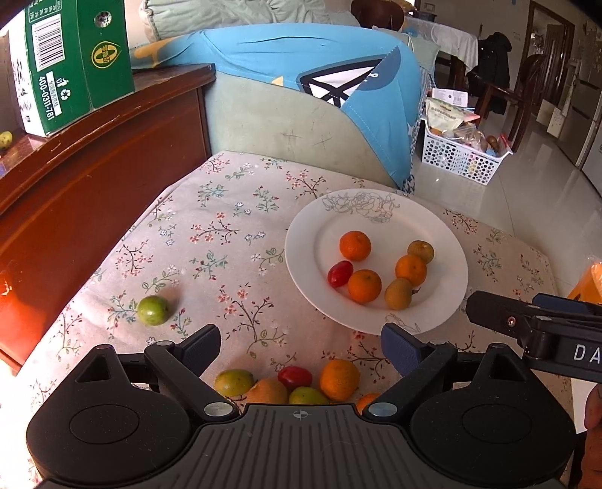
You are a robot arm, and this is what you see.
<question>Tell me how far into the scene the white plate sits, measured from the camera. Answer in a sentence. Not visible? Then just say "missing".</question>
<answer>The depth of the white plate is 30.4cm.</answer>
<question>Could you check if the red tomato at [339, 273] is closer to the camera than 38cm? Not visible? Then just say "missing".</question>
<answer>Yep.</answer>
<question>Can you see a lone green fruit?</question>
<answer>Yep.</answer>
